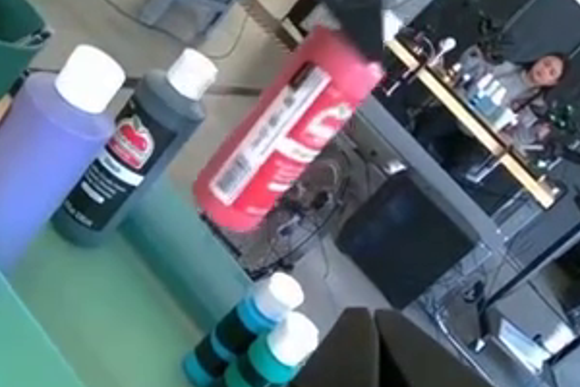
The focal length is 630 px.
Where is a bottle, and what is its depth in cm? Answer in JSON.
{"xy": [279, 130], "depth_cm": 36.9}
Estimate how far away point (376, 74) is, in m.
0.363
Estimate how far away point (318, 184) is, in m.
2.018
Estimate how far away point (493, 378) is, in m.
3.054
